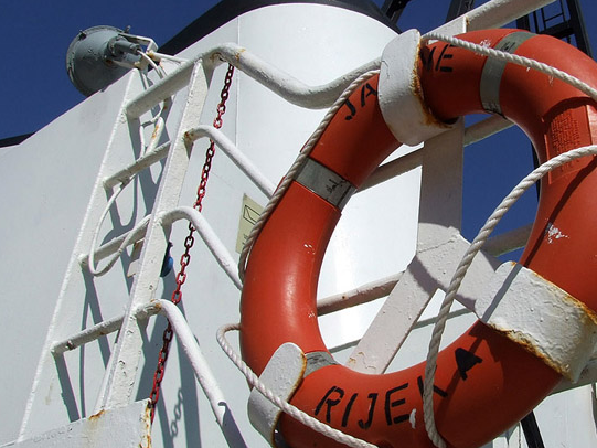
1. Give me the depth of the white rope loop at 470,259. In feet, please. Roughly is fine.
7 feet
